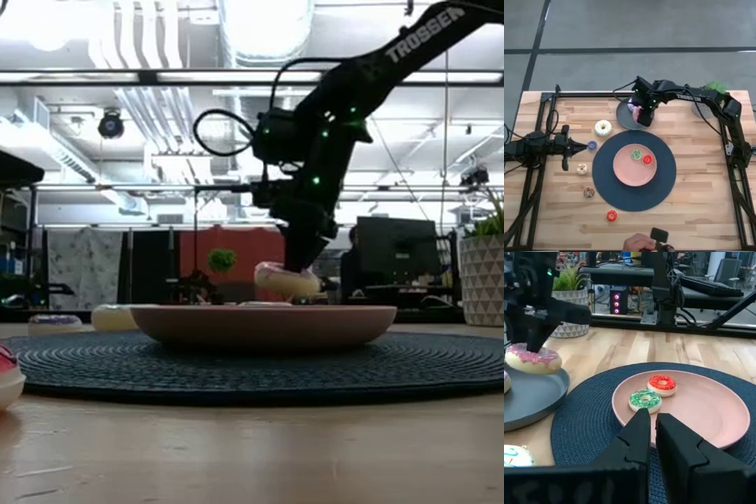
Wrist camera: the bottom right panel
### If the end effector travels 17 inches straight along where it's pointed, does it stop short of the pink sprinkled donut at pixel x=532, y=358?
No.

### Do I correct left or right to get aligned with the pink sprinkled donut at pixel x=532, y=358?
Left.

